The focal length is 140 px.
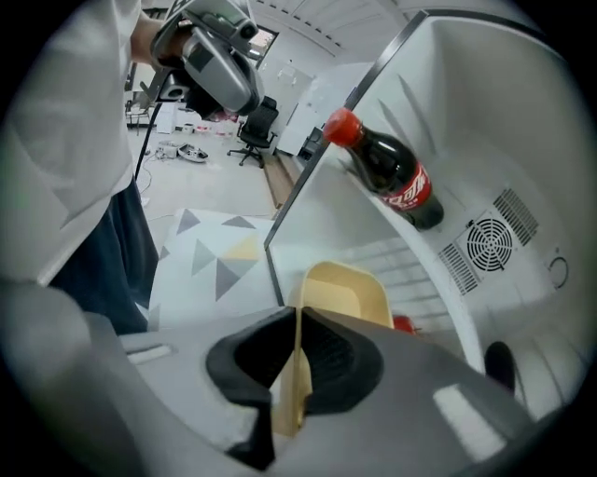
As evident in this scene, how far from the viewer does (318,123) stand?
9.166 feet

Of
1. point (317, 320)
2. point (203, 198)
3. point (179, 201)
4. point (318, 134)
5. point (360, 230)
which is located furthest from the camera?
point (318, 134)

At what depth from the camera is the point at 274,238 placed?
25.1 cm

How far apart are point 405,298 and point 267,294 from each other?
0.278 m

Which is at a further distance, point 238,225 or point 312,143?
point 312,143

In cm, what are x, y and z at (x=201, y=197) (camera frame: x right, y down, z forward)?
(-105.3, -42.6, 130.6)

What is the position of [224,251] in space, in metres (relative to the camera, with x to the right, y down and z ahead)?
(-0.151, 0.029, 0.264)

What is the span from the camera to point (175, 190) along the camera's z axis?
1.187 meters

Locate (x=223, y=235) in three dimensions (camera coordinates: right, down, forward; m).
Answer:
(-0.165, -0.003, 0.286)

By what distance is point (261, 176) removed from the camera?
2111 millimetres

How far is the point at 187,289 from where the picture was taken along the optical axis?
0.616 ft

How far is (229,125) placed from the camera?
85.07 inches

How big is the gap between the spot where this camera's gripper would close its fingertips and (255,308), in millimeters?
154

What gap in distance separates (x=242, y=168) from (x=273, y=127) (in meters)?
1.245

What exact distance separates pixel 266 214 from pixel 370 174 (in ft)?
5.161

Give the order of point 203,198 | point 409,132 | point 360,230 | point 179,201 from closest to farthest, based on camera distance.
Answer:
point 409,132, point 360,230, point 179,201, point 203,198

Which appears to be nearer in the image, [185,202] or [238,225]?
[238,225]

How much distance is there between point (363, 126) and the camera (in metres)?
0.092

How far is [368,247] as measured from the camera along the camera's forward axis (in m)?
0.315

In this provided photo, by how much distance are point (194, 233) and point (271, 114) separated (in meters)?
2.596

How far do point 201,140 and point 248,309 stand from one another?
314.8 centimetres

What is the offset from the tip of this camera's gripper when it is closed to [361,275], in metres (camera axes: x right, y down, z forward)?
(0.079, -0.008, 0.044)

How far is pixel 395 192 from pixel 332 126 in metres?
0.088

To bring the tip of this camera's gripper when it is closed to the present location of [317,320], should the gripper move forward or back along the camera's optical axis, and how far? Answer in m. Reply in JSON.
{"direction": "back", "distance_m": 0.019}

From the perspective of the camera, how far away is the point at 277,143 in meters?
2.679

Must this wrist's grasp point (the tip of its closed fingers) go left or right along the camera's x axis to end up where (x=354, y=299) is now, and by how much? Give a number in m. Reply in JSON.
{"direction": "right", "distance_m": 0.076}

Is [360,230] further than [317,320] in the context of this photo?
Yes
